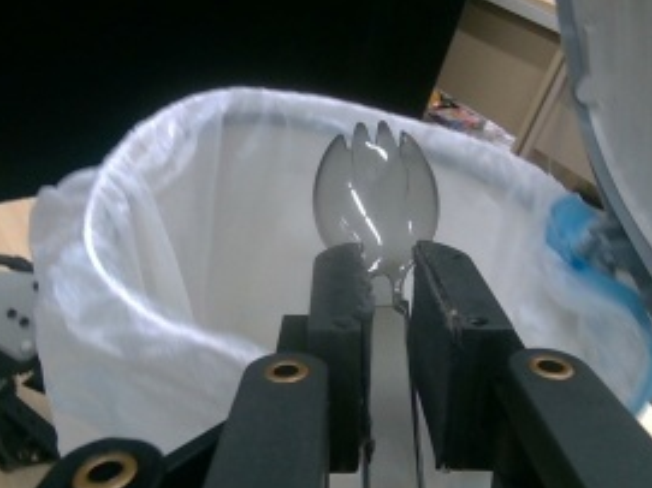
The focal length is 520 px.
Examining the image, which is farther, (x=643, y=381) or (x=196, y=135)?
(x=196, y=135)

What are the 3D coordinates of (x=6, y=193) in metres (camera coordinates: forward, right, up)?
(1.304, -0.789, 0.125)

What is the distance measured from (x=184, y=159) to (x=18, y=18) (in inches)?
41.98

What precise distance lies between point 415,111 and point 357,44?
266mm

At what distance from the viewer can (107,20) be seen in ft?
3.726

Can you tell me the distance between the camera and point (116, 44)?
1176 mm

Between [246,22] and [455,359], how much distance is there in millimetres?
1331

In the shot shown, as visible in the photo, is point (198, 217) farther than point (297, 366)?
Yes

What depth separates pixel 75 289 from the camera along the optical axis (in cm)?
16.0

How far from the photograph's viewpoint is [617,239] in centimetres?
20.8

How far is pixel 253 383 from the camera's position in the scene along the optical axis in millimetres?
66

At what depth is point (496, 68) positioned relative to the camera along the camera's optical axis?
172.1 cm

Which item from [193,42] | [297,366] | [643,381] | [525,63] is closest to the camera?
[297,366]

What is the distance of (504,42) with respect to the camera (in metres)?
1.674

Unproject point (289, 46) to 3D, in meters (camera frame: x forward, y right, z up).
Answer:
(1.362, -0.092, 0.512)

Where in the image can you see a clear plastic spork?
(374, 193)

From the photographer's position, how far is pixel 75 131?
1.263 m

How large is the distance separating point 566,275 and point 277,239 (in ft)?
0.581
